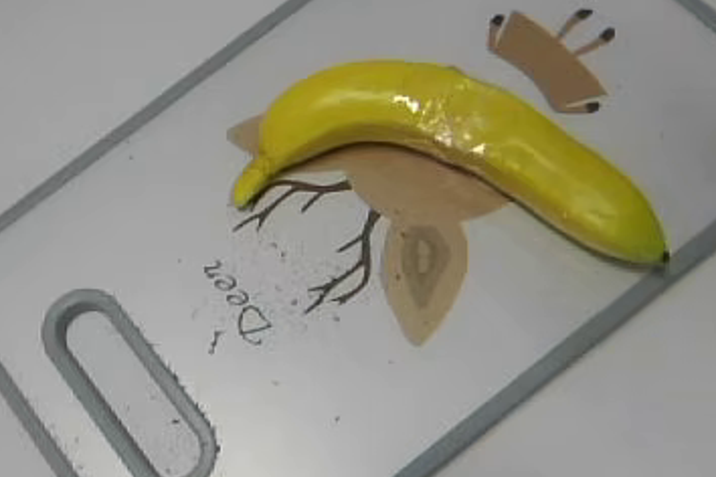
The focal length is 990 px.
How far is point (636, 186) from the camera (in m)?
0.412
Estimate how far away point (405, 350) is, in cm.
43.6
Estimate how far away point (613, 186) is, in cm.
40.8
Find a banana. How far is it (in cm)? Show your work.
Location: (427, 108)
Edges: (261, 125), (625, 177)
Size in pixels = sqrt((625 - 261)^2 + (177 - 125)^2) = 368 px
Real size ≈ 15.7 cm
Distance = focal length * real size / size in pixels = 990 * 15.7 / 368 = 42.2 cm
